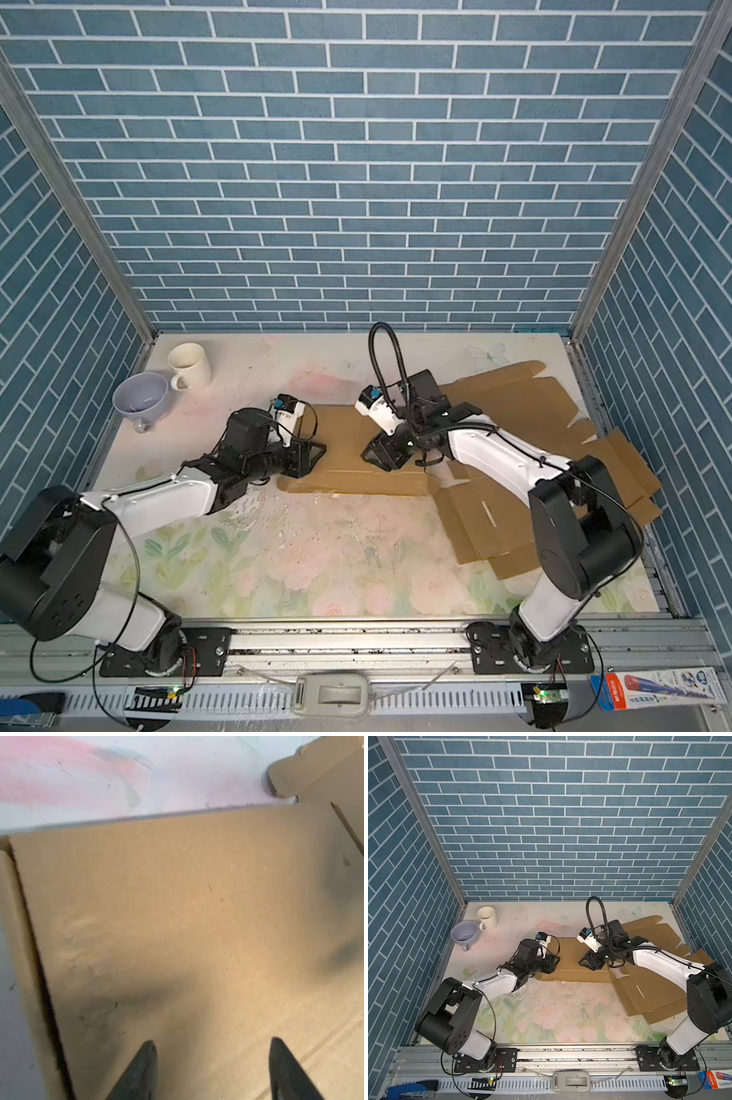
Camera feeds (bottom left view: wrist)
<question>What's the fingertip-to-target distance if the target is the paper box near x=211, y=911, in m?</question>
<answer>0.077 meters.</answer>
